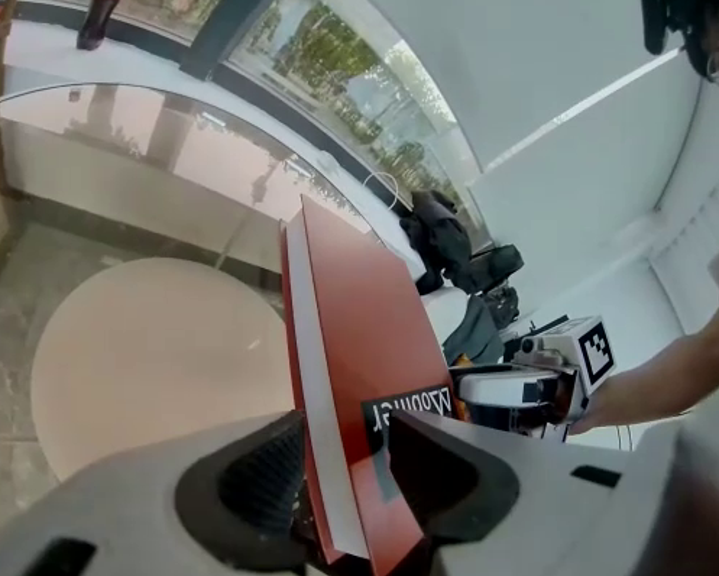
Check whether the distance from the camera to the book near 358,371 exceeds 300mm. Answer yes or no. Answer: No.
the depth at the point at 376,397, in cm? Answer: Close to 10.9cm.
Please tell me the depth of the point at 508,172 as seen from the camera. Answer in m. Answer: Somewhere near 0.712m.
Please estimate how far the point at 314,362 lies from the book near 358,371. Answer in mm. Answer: The distance is about 23mm.
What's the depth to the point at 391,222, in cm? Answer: Close to 78.3cm.
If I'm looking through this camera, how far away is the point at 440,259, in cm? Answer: It's 80.7cm away.
